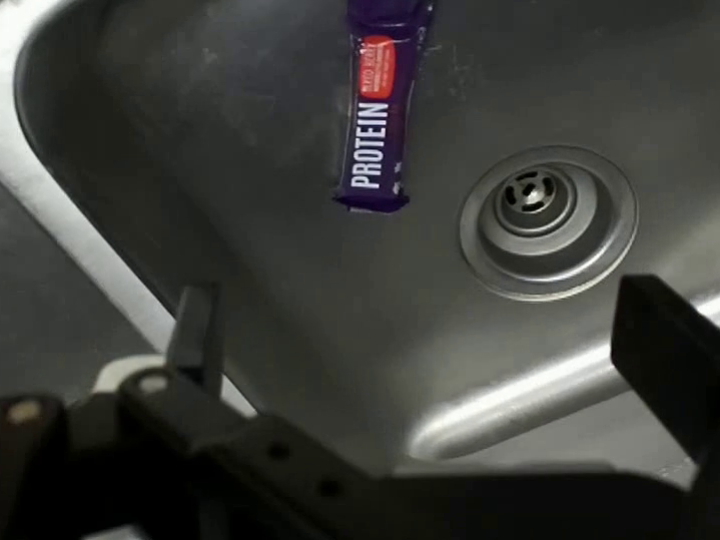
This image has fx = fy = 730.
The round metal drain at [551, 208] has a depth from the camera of 46.7 cm.
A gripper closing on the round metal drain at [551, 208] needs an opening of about 10.9 cm.
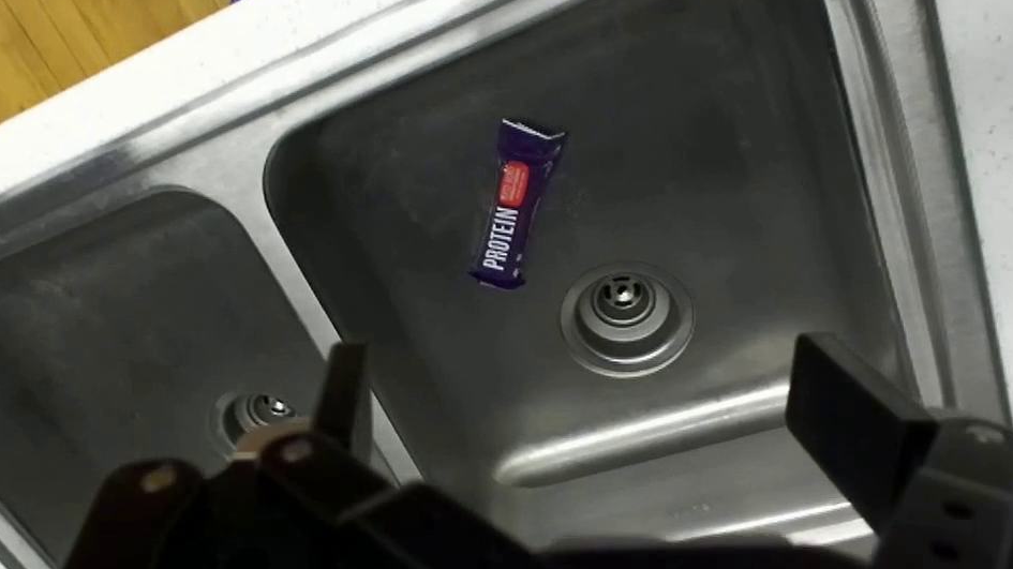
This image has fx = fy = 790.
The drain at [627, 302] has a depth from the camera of 65.9 cm.
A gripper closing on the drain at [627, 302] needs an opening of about 10.9 cm.
